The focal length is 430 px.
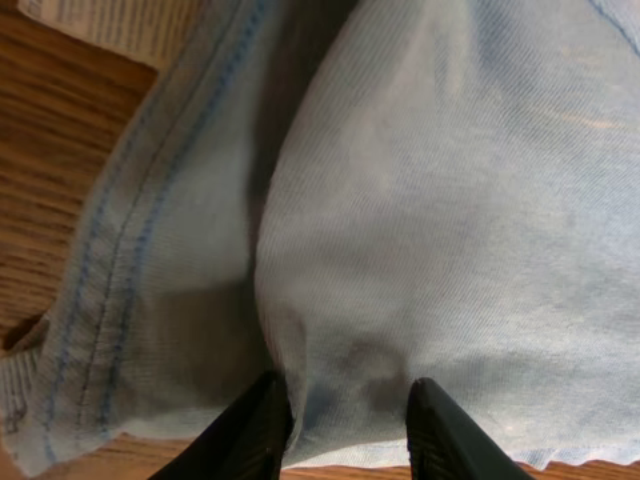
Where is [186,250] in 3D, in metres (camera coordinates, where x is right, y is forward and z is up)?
(-0.028, 0.093, -0.002)

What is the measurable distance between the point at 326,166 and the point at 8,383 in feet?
0.28

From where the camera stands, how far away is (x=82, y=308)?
9.2 cm

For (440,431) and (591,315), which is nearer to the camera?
(440,431)

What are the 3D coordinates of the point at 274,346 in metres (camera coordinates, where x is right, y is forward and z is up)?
(-0.010, 0.100, -0.024)

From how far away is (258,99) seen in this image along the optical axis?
0.277ft

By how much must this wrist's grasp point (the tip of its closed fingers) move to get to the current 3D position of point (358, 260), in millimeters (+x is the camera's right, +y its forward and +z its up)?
(3, 3, 29)

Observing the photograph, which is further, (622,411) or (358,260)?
(622,411)

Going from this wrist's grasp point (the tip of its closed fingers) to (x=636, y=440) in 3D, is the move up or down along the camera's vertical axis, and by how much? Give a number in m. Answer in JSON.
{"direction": "down", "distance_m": 0.033}

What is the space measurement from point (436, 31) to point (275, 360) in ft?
0.26

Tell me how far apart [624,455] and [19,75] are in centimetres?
20.3

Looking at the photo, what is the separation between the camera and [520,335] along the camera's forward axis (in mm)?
112

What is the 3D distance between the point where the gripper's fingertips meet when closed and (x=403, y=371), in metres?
0.02

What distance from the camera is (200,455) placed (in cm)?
6.1

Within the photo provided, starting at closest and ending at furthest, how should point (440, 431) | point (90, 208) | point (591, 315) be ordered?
point (440, 431) → point (90, 208) → point (591, 315)

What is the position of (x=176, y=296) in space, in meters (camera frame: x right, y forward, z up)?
(-0.031, 0.096, -0.012)

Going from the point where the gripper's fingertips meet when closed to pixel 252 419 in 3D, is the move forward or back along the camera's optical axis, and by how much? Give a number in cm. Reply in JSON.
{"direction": "back", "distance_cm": 2.3}

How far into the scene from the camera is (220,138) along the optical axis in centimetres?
8.6

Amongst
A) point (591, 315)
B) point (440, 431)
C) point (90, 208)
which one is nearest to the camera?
point (440, 431)

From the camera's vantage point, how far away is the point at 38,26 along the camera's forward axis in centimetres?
7.9

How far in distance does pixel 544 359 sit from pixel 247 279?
8.4 cm

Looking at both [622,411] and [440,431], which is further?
[622,411]

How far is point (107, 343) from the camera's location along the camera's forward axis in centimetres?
9.5

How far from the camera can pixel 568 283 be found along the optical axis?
108 mm

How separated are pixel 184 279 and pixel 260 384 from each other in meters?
0.03

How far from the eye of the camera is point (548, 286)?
0.353ft
